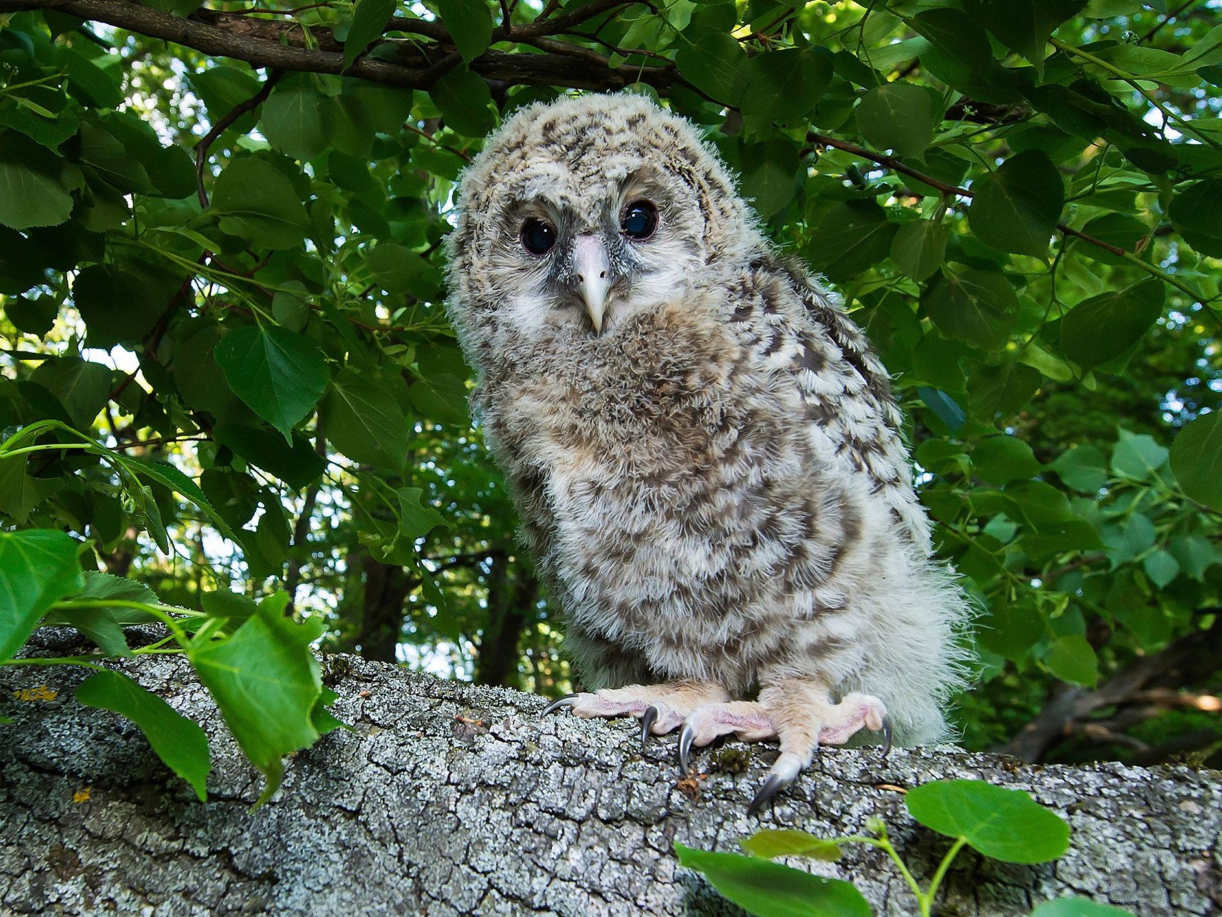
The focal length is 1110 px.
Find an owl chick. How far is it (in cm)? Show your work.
Pixel: (693, 446)
Opposite edges: (522, 114), (845, 740)
Apparent size = sqrt((845 - 522)^2 + (740 - 114)^2) = 704 px
True size: about 28.0 cm
Depth = focal length * true size / apparent size = 1110 * 28.0 / 704 = 44.1 cm
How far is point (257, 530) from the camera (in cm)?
48.2
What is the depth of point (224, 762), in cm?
33.4
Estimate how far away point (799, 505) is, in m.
0.422
